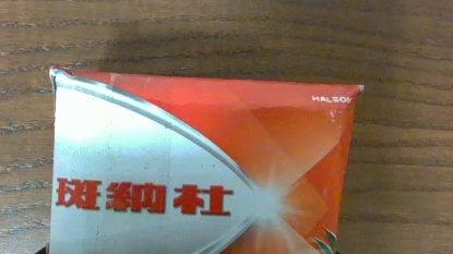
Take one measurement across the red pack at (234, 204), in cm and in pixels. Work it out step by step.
True span ≈ 6.0 cm
Edges: (52, 201), (338, 206)
Span in the image = sqrt((338 - 52)^2 + (206 - 201)^2) = 286 px
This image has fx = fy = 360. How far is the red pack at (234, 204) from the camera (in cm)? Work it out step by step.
Depth = focal length * true span / span in the image = 360 * 6.0 / 286 = 7.6 cm
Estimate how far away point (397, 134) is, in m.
0.116
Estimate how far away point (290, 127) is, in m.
0.075
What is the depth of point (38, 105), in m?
0.105
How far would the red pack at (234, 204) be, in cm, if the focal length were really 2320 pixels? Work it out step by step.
Depth = focal length * true span / span in the image = 2320 * 6.0 / 286 = 48.7 cm
